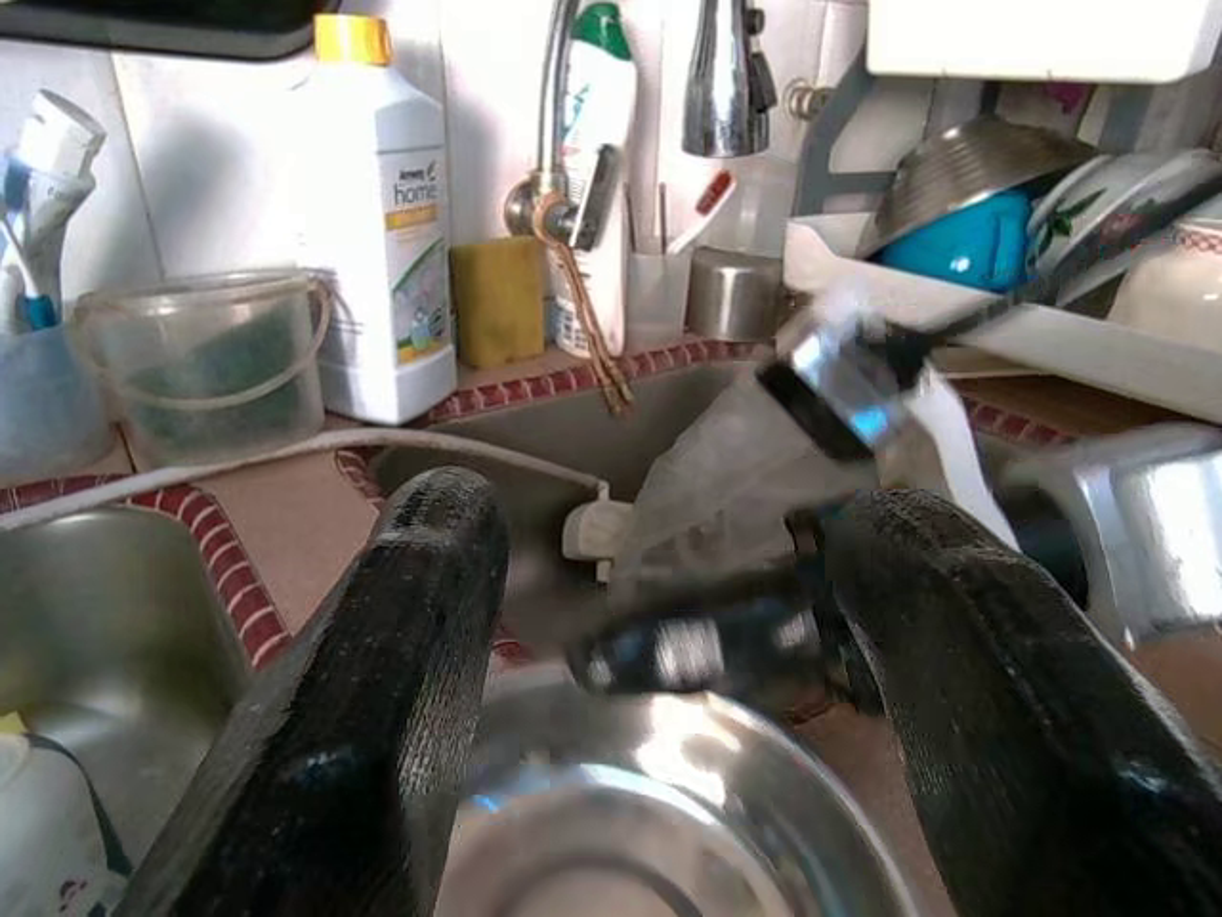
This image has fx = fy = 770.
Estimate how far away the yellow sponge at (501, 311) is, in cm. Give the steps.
Real size ≈ 8.9 cm
Endpoints: (495, 241), (506, 361)
Apparent size = √((506 − 495)² + (361 − 241)²) = 121 px
Distance = focal length × real size / apparent size = 770 × 8.9 / 121 = 56.6 cm
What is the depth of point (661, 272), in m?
0.625
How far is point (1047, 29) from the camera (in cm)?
55.5
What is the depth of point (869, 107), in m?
0.709
